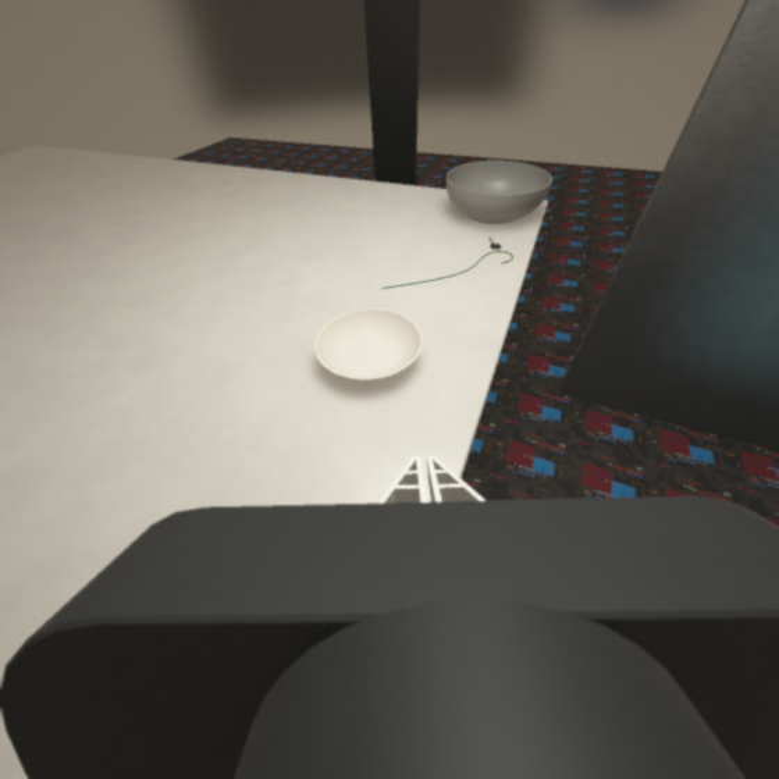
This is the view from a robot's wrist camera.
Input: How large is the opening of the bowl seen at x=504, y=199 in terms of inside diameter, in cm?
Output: approx. 21.6 cm
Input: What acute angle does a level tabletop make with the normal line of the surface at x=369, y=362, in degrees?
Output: approx. 90 deg
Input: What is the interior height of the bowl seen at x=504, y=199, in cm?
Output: approx. 7.3 cm
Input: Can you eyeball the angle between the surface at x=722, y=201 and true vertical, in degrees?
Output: approx. 0 deg
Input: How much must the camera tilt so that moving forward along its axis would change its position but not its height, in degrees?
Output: approx. 48 deg
